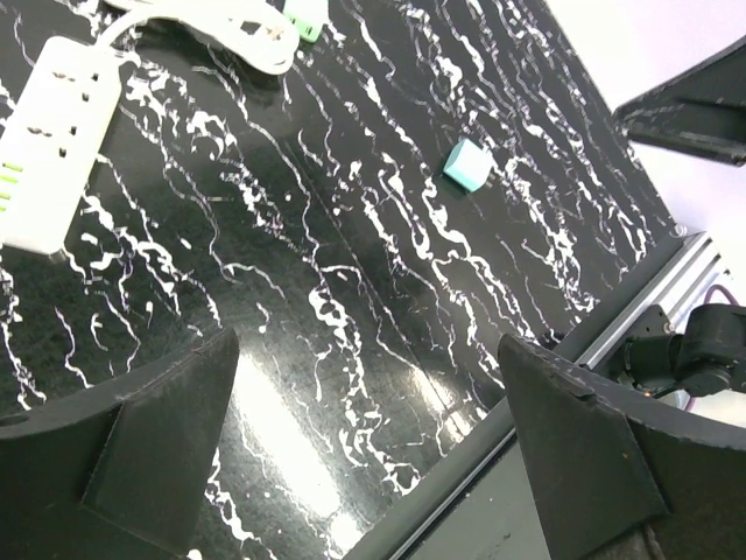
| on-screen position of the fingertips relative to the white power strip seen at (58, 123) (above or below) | below |
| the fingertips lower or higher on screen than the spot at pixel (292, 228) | lower |
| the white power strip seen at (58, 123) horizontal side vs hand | left |
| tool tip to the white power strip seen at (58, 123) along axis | 0.219 meters |
